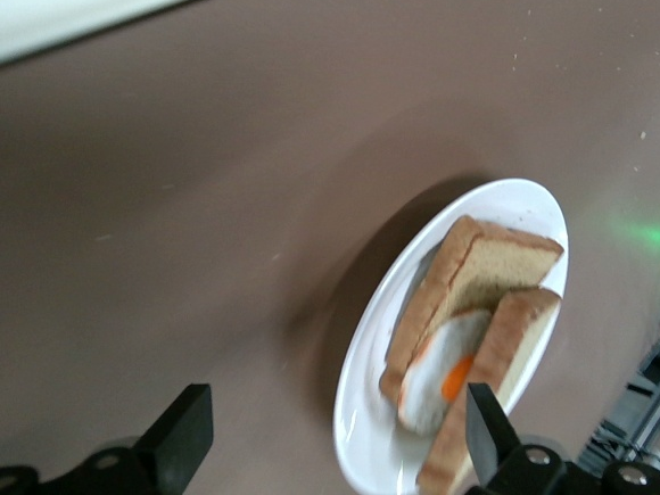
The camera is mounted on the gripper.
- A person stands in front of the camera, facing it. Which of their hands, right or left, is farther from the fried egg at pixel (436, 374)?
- right
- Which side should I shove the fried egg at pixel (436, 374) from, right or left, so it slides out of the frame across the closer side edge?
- left
